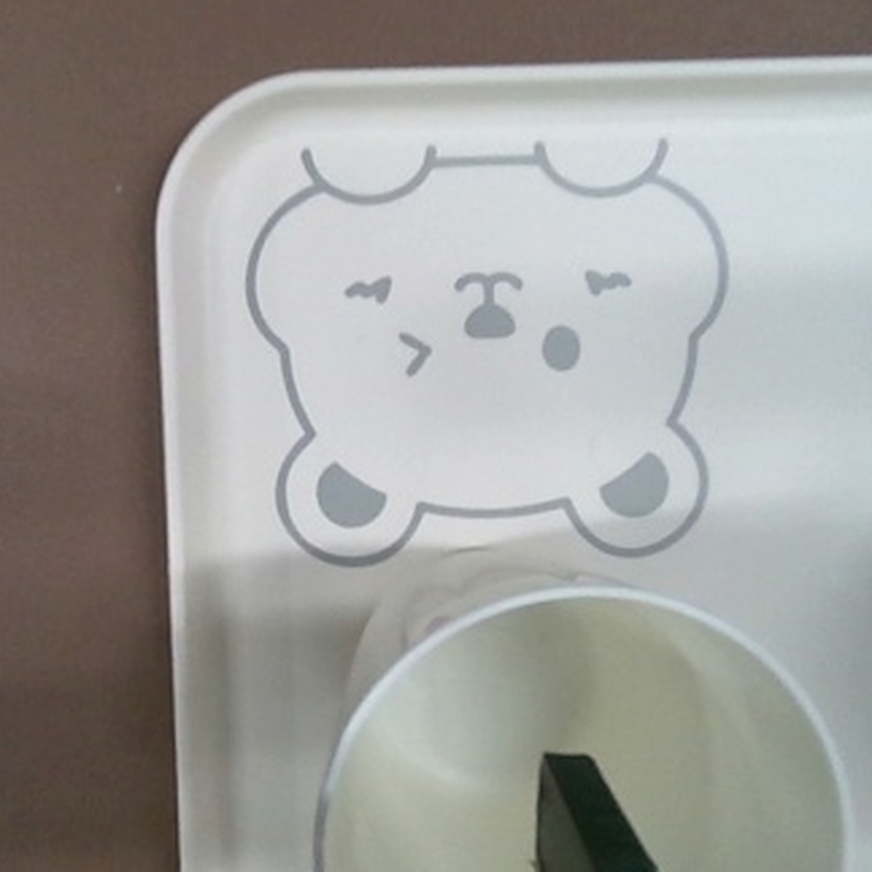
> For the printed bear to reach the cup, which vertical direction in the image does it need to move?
down
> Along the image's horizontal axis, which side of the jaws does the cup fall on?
right
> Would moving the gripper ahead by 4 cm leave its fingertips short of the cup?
yep
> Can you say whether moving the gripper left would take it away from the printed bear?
yep
